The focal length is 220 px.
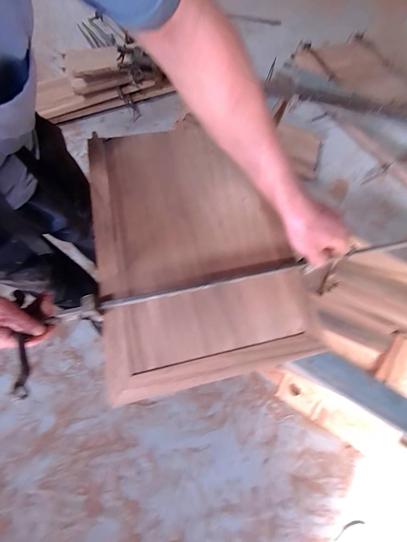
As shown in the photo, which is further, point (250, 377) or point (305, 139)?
point (305, 139)

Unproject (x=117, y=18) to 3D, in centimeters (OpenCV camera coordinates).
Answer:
(-7.7, -22.8, 20.2)

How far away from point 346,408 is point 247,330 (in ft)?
2.360

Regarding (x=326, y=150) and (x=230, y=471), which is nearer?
(x=230, y=471)

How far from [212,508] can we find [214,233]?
1.090 m

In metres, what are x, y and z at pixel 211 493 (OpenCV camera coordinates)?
(0.030, 0.875, 0.879)

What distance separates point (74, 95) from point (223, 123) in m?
1.541

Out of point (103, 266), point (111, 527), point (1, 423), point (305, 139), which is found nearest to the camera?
point (103, 266)

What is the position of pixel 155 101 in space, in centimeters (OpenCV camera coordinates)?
(-29.7, -105.4, 138.7)

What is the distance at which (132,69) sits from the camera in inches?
47.69

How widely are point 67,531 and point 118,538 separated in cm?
18.4

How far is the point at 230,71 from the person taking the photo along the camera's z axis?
242 mm

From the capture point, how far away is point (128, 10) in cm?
19.7

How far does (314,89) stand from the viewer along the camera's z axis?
0.573 metres

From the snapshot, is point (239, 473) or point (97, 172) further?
point (239, 473)

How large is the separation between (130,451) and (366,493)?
94.0 cm

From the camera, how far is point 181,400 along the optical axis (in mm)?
954

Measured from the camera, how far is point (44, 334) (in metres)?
0.343

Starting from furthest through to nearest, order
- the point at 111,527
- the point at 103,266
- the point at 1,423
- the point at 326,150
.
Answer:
the point at 326,150, the point at 1,423, the point at 111,527, the point at 103,266

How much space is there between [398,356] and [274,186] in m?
0.949

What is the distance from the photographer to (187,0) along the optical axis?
214 millimetres

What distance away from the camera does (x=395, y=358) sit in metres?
0.838

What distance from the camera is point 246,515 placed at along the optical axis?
843 mm
